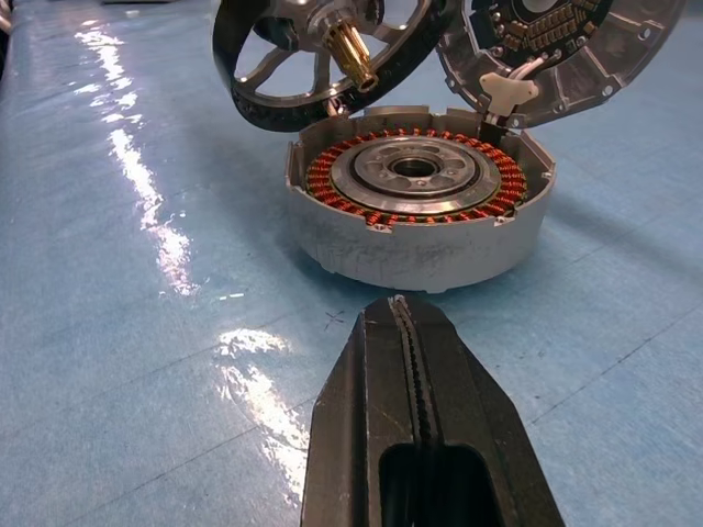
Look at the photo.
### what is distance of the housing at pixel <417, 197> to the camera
151 millimetres.

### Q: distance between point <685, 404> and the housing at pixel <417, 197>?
98 millimetres.

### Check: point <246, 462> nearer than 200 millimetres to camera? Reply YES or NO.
YES.

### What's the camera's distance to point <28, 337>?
146 millimetres.

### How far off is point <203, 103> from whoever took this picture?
312 millimetres.

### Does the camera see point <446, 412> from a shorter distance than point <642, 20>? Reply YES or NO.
YES.

